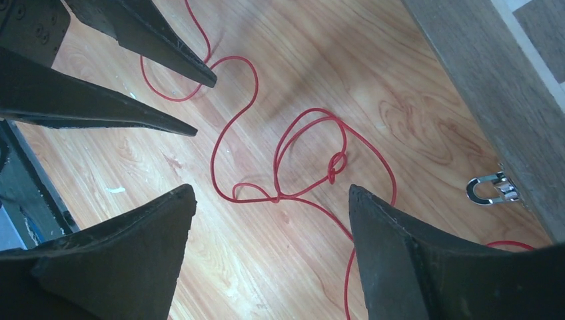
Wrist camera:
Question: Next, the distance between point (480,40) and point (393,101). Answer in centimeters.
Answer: Approximately 4.8cm.

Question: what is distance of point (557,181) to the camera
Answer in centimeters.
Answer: Estimated at 10.6cm.

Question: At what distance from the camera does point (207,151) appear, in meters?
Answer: 0.224m.

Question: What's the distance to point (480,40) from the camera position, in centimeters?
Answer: 10.9cm or so.

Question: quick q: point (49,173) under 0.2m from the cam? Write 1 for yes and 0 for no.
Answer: 0

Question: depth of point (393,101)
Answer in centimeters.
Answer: It's roughly 15.1cm from the lens.

